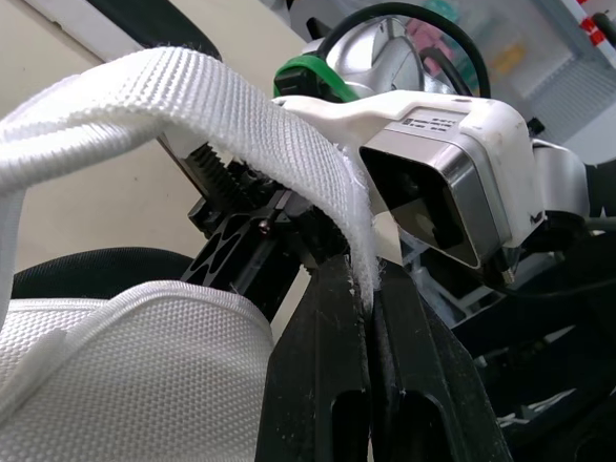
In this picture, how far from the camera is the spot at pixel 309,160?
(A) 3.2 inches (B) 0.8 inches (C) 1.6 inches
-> (A)
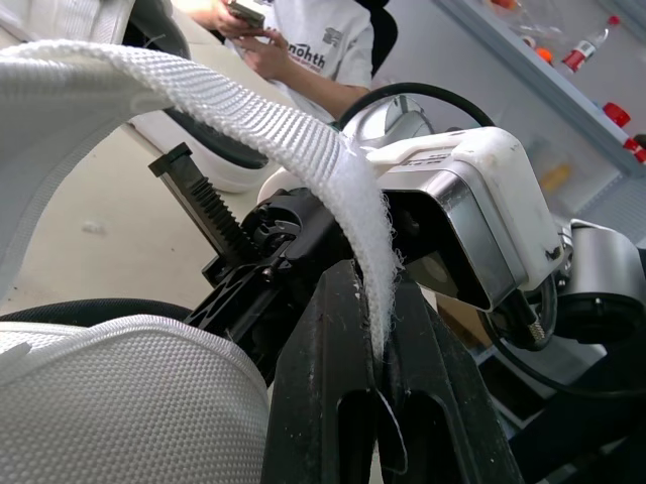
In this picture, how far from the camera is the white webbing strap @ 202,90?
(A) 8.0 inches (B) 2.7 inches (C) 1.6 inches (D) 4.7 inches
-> (B)
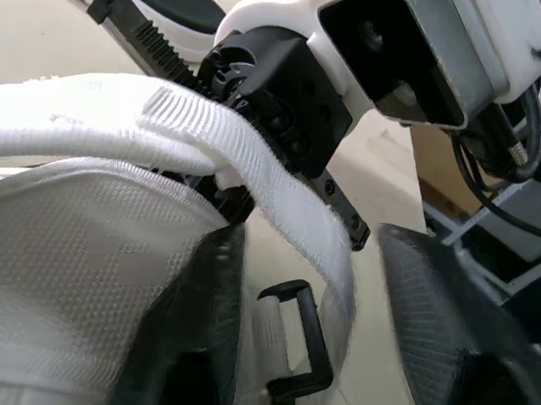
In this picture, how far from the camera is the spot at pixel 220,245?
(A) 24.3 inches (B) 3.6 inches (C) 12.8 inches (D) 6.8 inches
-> (B)
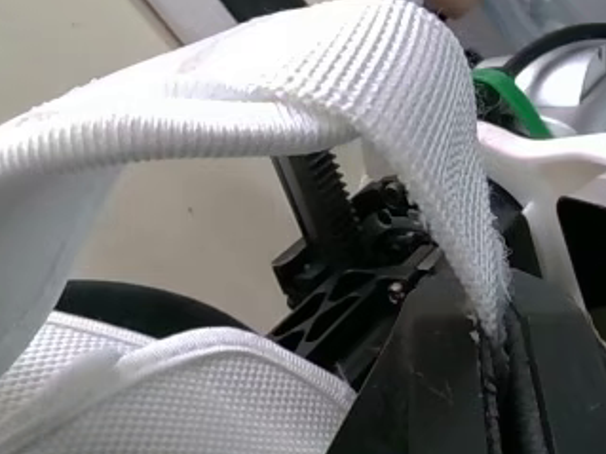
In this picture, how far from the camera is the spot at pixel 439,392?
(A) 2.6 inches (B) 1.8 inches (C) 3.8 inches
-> (A)
